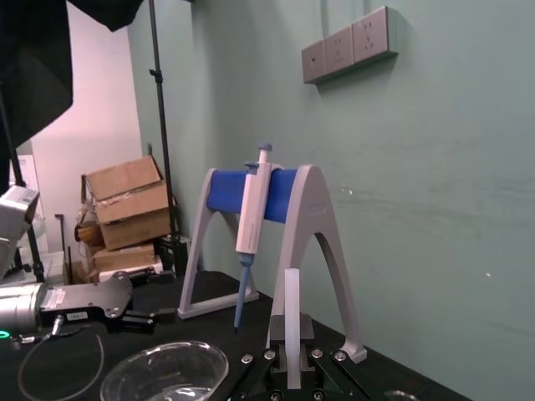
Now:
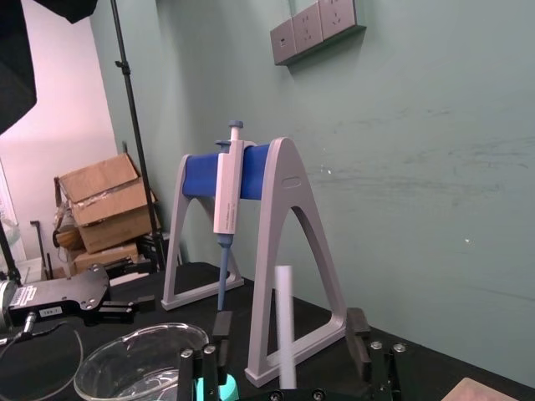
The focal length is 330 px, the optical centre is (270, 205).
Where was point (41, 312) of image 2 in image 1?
[68, 315]
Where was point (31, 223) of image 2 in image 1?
[55, 216]
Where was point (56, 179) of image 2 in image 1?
[83, 176]
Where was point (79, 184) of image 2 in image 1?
[104, 182]
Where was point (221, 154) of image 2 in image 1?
[248, 176]
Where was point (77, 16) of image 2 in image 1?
[117, 24]
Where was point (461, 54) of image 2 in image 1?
[494, 88]
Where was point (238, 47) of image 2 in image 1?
[269, 62]
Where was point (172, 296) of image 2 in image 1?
[189, 305]
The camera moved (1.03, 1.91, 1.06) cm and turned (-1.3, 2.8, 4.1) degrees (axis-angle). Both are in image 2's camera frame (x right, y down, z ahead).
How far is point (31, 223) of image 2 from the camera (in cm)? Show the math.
In image 1: (55, 216)
Lens distortion: small
Without the rotation = (55, 216) rotated by (1.3, -2.8, -4.1) degrees = (33, 225)
Shift in x = 33 − 31 = 2 px, too small to triangulate
Depth by eye ≈ 218.3 cm
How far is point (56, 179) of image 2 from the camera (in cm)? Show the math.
In image 1: (83, 176)
Lens distortion: small
Without the rotation = (83, 176) rotated by (1.3, -2.8, -4.1) degrees = (59, 182)
Shift in x = 59 − 56 = 3 px, too small to triangulate
Depth by eye ≈ 166.5 cm
